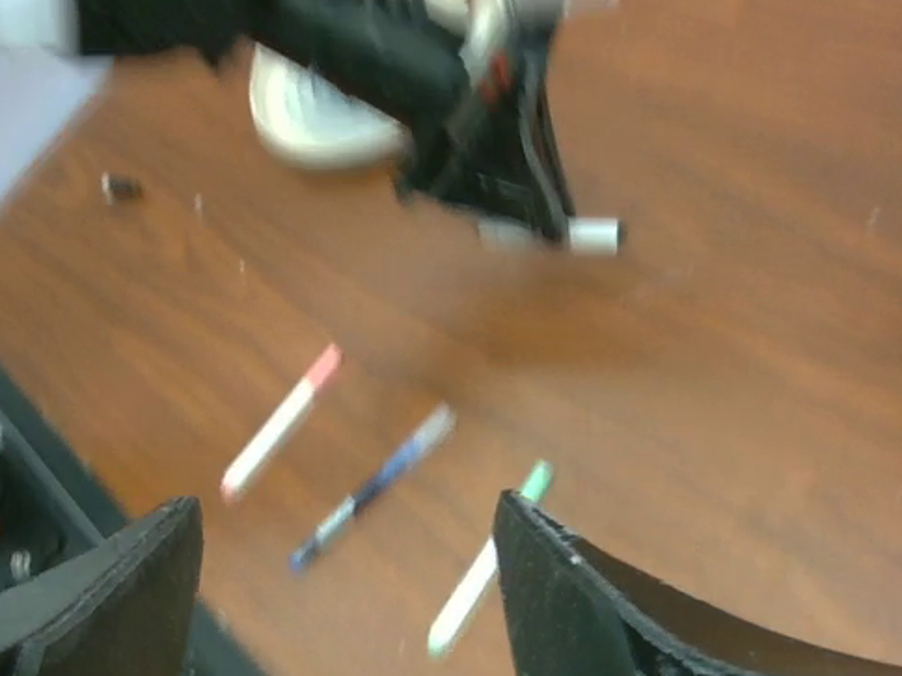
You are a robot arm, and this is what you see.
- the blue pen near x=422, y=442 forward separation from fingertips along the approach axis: 8 inches
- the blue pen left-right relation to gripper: right
